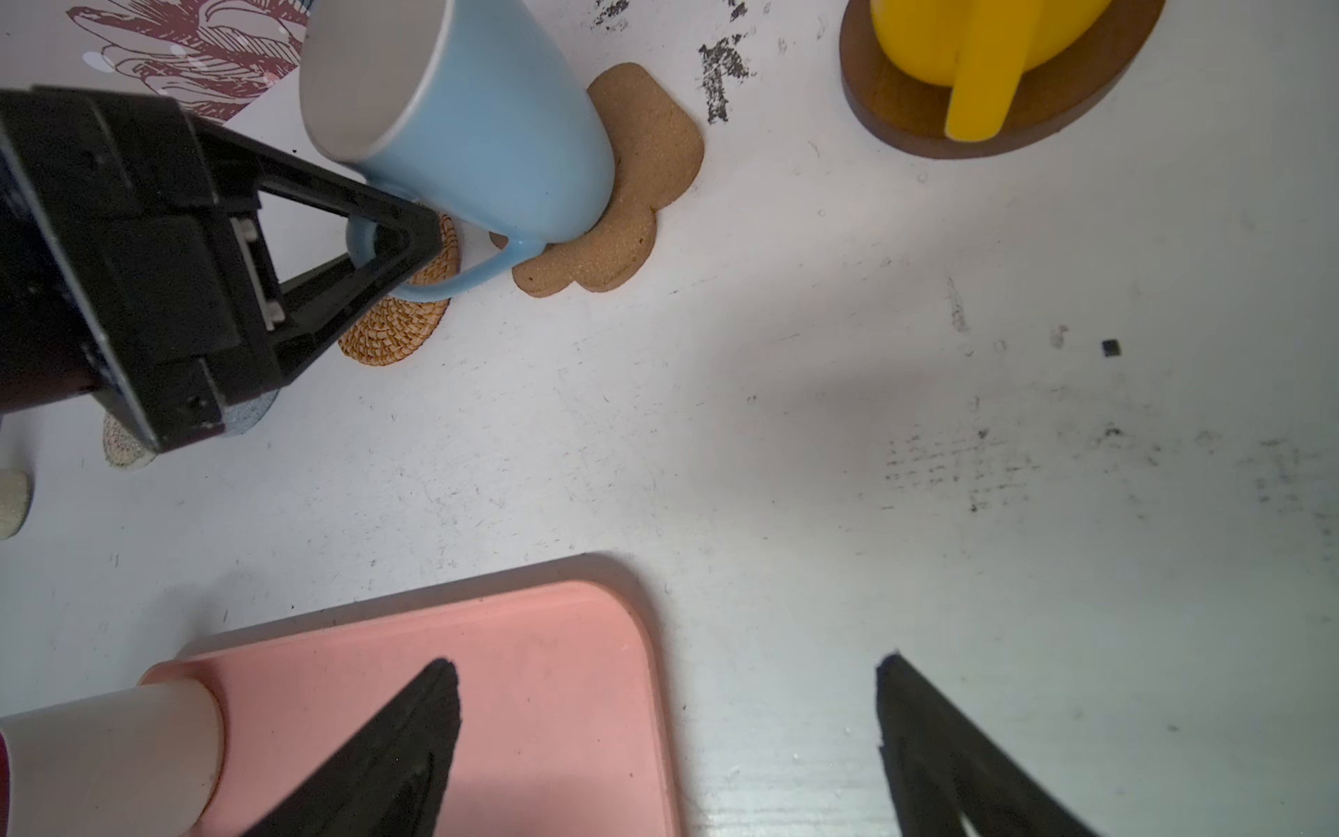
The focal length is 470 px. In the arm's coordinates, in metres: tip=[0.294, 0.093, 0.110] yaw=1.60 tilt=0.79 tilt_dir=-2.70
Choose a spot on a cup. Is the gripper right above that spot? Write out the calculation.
Cup: at (964, 44)
Spot straight below the gripper: (761, 613)
Offset right in the image: about 0.074 m
Offset up in the image: about 0.145 m
Image right, in the arm's axes = (cos(yaw), sin(yaw)) = (cos(1.60), sin(1.60)) = (-0.029, 1.000)
Image up, in the arm's axes = (-sin(yaw), cos(yaw)) = (-1.000, -0.029)
Move = offset right * image right + offset up * image up = 0.074 * (-0.029, 1.000) + 0.145 * (-1.000, -0.029) = (-0.147, 0.070) m
New position = tip + move = (0.294, 0.093) + (-0.147, 0.070) = (0.147, 0.163) m
Length of the move = sqrt((-0.147)^2 + 0.070^2) = 0.163 m
Lined up (within 0.02 m)? 0.163 >= 0.02, so no
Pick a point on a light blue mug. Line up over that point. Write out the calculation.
Light blue mug: at (448, 106)
Spot straight below the gripper: (761, 613)
Offset right in the image: about -0.075 m
Offset up in the image: about 0.151 m
Image right, in the arm's axes = (cos(yaw), sin(yaw)) = (cos(1.60), sin(1.60)) = (-0.029, 1.000)
Image up, in the arm's axes = (-sin(yaw), cos(yaw)) = (-1.000, -0.029)
Move = offset right * image right + offset up * image up = -0.075 * (-0.029, 1.000) + 0.151 * (-1.000, -0.029) = (-0.149, -0.079) m
New position = tip + move = (0.294, 0.093) + (-0.149, -0.079) = (0.145, 0.014) m
Length of the move = sqrt((-0.149)^2 + (-0.079)^2) = 0.169 m
Lined up to begin with (within 0.02 m)? 0.169 >= 0.02, so no
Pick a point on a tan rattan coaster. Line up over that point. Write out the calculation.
Tan rattan coaster: at (392, 329)
Spot straight below the gripper: (761, 613)
Offset right in the image: about -0.220 m
Offset up in the image: about 0.141 m
Image right, in the arm's axes = (cos(yaw), sin(yaw)) = (cos(1.60), sin(1.60)) = (-0.029, 1.000)
Image up, in the arm's axes = (-sin(yaw), cos(yaw)) = (-1.000, -0.029)
Move = offset right * image right + offset up * image up = -0.220 * (-0.029, 1.000) + 0.141 * (-1.000, -0.029) = (-0.135, -0.224) m
New position = tip + move = (0.294, 0.093) + (-0.135, -0.224) = (0.159, -0.131) m
Length of the move = sqrt((-0.135)^2 + (-0.224)^2) = 0.262 m
Lined up to begin with (within 0.02 m)? 0.262 >= 0.02, so no
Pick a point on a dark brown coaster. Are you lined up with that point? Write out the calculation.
Dark brown coaster: at (653, 132)
Spot straight below the gripper: (761, 613)
Offset right in the image: about -0.045 m
Offset up in the image: about 0.215 m
Image right, in the arm's axes = (cos(yaw), sin(yaw)) = (cos(1.60), sin(1.60)) = (-0.029, 1.000)
Image up, in the arm's axes = (-sin(yaw), cos(yaw)) = (-1.000, -0.029)
Move = offset right * image right + offset up * image up = -0.045 * (-0.029, 1.000) + 0.215 * (-1.000, -0.029) = (-0.214, -0.051) m
New position = tip + move = (0.294, 0.093) + (-0.214, -0.051) = (0.080, 0.042) m
Length of the move = sqrt((-0.214)^2 + (-0.051)^2) = 0.220 m
Lined up (within 0.02 m)? 0.220 >= 0.02, so no
